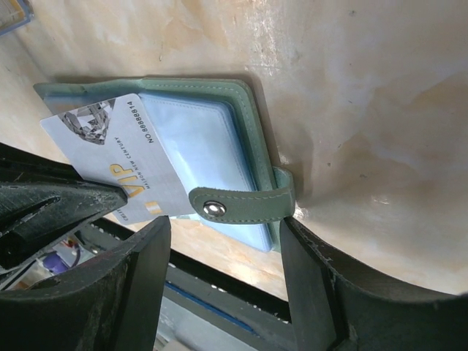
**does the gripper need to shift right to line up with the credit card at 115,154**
no

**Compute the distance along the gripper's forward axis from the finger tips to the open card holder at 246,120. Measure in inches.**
0.5 in

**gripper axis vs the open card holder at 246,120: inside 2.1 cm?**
no

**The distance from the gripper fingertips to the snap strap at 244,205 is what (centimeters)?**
2.6 cm

